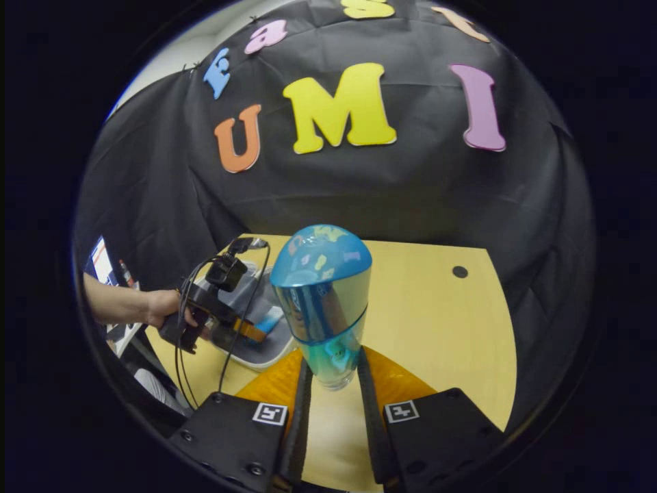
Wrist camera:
Operator: Estimate the camera's range to the surface at 390,411. Report lengths in metres.
Robot: Roughly 0.062 m.
Operator: Depth of the pale yellow wood-grain tabletop located at 436,322 from the viewer? Report lengths in metres.
Robot: Roughly 0.452 m.
Operator: How far back from the lens is the blue bottle located at 321,301? Report lengths in metres.
Robot: Roughly 0.072 m.
Operator: Find the depth of the surface at 430,116. Report lengths in metres.
Robot: Roughly 0.513 m.
Operator: Tell me the distance between the camera and the surface at 362,193. Report lengths in metres.
Robot: Roughly 0.750 m.
Operator: delta depth the surface at 390,267 vs the surface at 238,385? Report lengths in metres.
Robot: Roughly 0.299 m.
Operator: i need the depth for the surface at 498,310
Report lengths in metres.
Robot: Roughly 0.423 m.
